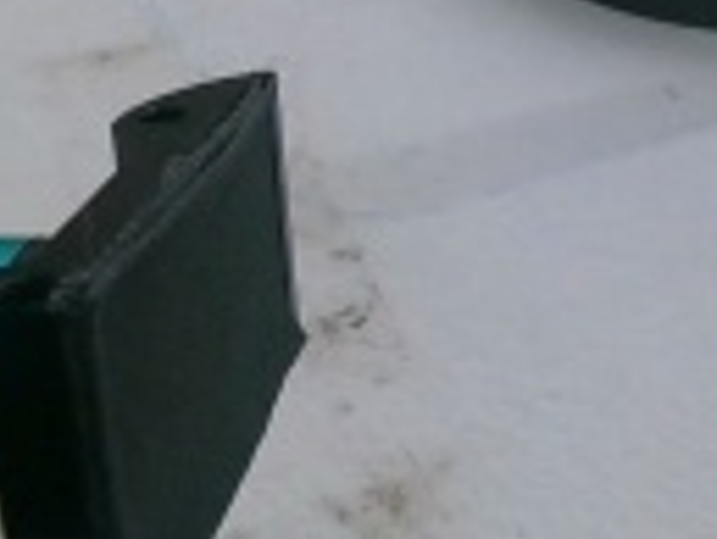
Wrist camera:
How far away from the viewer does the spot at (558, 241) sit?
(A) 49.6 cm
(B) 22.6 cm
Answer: B
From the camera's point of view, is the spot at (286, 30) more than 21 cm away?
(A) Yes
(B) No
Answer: A
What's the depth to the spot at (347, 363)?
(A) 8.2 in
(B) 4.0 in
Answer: A
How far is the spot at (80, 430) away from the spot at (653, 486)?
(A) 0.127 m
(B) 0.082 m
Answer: A
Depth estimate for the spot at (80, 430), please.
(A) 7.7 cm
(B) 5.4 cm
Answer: A
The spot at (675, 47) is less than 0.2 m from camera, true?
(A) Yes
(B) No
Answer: B
